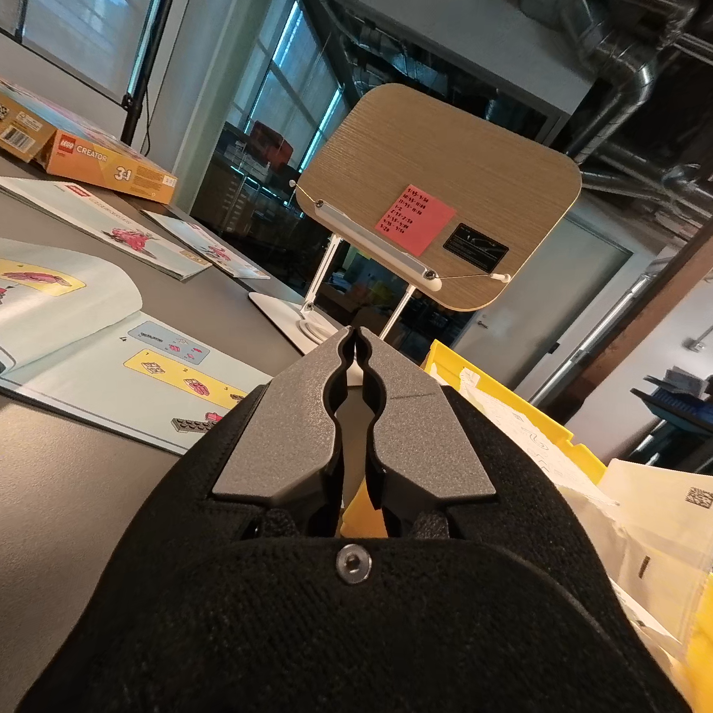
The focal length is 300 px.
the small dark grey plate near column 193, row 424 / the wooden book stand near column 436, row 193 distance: 395mm
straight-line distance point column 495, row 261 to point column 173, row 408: 369mm
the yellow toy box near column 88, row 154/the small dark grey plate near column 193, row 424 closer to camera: the small dark grey plate
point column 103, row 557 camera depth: 115mm
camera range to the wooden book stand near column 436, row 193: 400mm
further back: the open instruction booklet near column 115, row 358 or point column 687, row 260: point column 687, row 260
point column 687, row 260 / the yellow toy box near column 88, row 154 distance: 3246mm
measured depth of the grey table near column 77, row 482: 131mm
